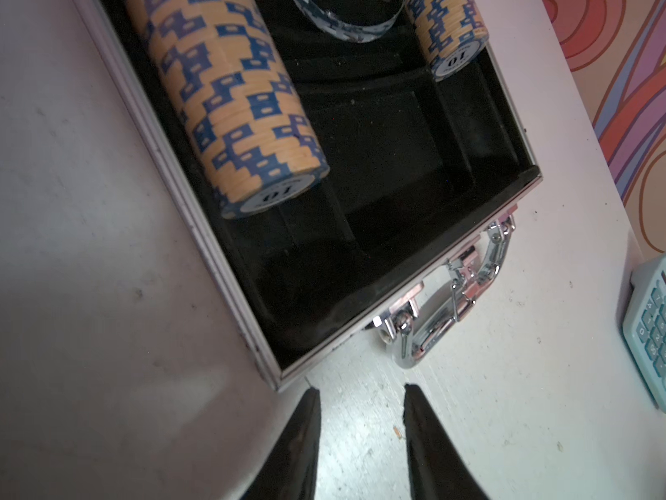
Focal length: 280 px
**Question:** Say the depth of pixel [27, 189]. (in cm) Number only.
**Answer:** 9.3

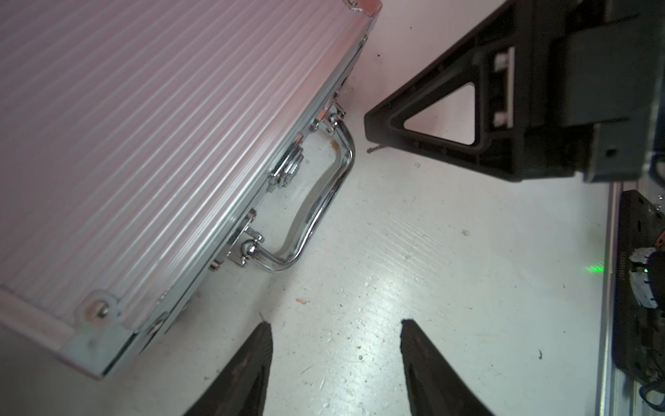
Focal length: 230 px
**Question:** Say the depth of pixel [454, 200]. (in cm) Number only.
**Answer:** 20.9

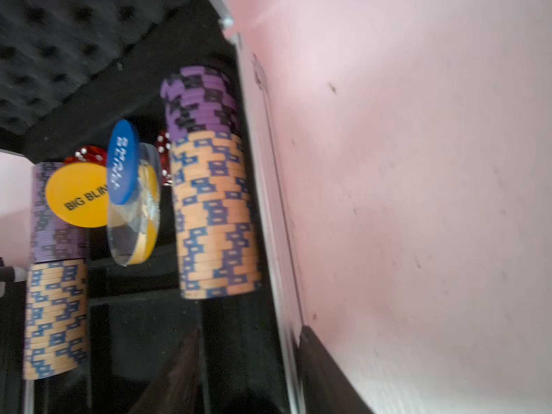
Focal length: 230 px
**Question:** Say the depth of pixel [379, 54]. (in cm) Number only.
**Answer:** 12.4

